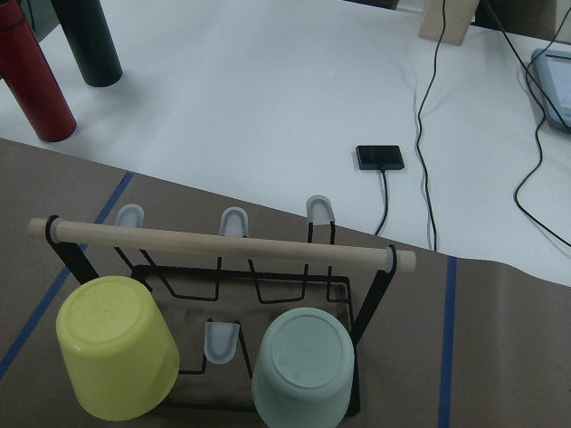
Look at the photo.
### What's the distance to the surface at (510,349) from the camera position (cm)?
Looks like 42.2 cm.

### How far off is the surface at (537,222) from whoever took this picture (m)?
Depth: 0.647 m.

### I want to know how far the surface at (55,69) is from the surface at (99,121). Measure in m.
0.181 m

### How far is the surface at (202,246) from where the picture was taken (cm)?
It's 27.3 cm away.

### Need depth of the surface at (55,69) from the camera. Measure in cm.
Looks like 79.4 cm.

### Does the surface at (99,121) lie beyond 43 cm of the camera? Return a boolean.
True

